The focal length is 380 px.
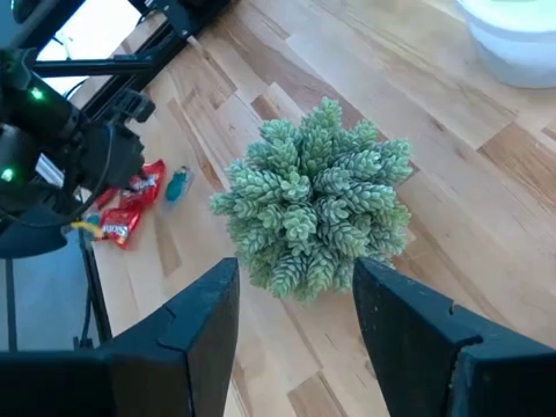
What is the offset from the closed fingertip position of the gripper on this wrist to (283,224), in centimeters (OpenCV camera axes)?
(-0.4, -0.8, 13.7)

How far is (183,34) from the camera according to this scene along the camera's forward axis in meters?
0.602

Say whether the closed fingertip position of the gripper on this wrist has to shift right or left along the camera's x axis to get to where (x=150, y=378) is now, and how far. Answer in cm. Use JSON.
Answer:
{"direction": "left", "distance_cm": 2.2}

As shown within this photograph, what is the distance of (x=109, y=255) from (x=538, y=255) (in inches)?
19.75

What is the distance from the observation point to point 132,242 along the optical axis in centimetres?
51.3

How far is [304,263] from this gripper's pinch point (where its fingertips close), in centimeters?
15.4

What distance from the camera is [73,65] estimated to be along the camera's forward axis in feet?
1.874

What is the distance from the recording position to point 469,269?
0.997ft

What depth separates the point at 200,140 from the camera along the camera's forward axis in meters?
0.520

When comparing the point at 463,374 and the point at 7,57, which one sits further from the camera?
the point at 7,57

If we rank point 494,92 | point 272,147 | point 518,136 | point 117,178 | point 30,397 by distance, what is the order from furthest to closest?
point 117,178, point 494,92, point 518,136, point 272,147, point 30,397

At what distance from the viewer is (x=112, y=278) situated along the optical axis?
1.663 ft

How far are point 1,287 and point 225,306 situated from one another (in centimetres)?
288.6

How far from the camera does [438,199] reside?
33.6 cm

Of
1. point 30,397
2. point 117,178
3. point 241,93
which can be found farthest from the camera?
point 241,93

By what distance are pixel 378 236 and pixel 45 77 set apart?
56.4cm

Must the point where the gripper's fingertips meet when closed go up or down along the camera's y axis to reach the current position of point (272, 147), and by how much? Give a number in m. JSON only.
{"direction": "up", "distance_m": 0.062}

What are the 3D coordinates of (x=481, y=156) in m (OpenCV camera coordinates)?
(0.177, -0.045, 0.331)

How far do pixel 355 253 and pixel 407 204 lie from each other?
12.4 centimetres

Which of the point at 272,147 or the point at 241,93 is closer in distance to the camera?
the point at 272,147

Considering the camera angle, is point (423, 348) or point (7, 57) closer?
point (423, 348)

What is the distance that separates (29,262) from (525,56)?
266.5 centimetres

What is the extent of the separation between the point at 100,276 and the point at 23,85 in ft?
0.926

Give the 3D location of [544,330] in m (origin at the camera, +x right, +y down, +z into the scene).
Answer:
(0.187, 0.086, 0.267)

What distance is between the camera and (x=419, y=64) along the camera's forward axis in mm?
394

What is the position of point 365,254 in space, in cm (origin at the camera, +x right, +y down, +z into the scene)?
(6.2, 3.2, 26.8)

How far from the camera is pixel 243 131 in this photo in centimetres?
48.6
